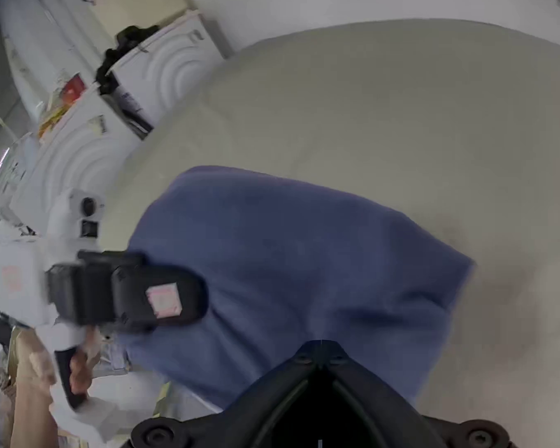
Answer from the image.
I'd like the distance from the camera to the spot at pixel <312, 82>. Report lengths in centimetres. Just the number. 40.2
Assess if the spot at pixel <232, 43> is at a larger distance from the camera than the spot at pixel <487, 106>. yes
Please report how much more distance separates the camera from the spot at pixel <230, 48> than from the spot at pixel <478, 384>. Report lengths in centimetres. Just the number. 105.9
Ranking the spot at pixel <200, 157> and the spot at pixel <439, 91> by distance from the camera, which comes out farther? spot at pixel <200, 157>
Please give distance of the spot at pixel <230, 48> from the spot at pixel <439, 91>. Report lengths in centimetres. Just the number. 136.1
